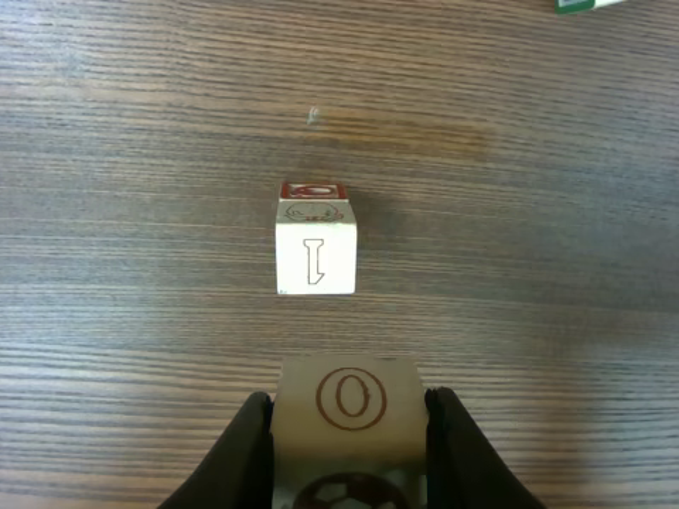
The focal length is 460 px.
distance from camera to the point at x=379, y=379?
approx. 9.1 centimetres

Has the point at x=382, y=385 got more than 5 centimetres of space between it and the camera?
yep

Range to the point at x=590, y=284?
approx. 25.5 centimetres

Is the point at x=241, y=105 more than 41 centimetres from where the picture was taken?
nope

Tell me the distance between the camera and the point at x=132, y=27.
approx. 19.3 centimetres

